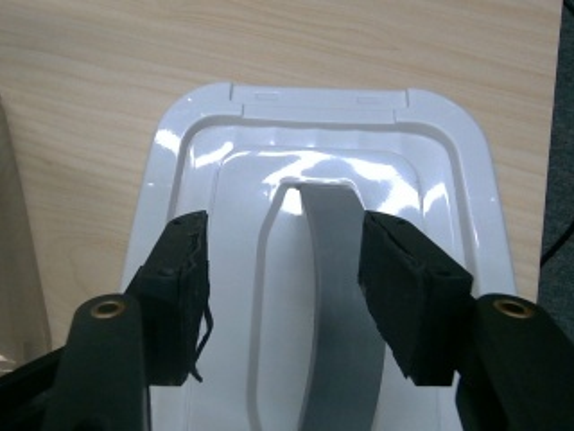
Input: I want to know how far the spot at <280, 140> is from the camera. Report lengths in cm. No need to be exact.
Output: 20 centimeters
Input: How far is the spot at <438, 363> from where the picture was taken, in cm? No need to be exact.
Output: 8 centimeters
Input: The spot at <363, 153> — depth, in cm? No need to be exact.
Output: 21 centimeters
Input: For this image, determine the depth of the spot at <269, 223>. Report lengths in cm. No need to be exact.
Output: 19 centimeters
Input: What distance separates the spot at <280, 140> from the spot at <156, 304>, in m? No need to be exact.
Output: 0.15 meters
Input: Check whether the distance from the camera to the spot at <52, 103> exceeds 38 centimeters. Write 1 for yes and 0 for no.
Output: 0
